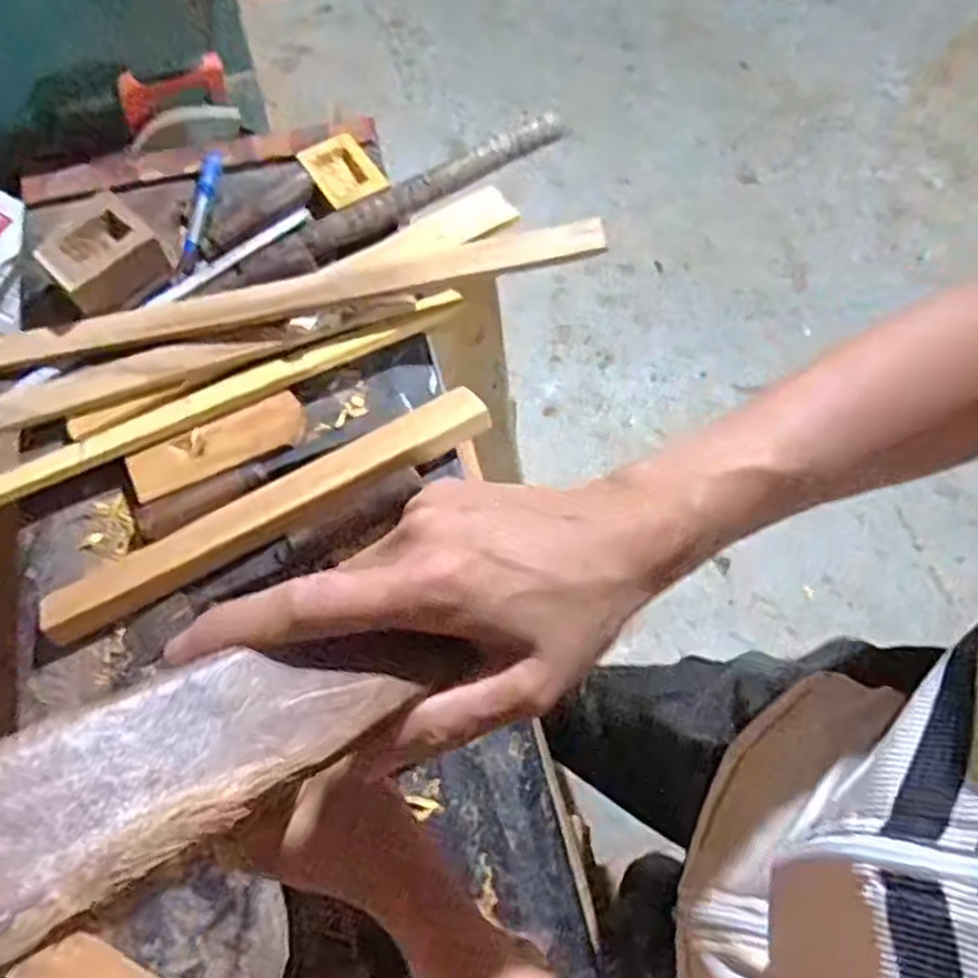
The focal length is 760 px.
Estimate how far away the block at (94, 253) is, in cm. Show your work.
Edge pixels: (75, 207), (147, 292)
True size ≈ 10.9 cm
Apparent size = √((147 − 75)² + (292 − 207)²) = 111 px
Distance from the camera = focal length × true size ÷ apparent size = 760 × 10.9 ÷ 111 = 74.6 cm
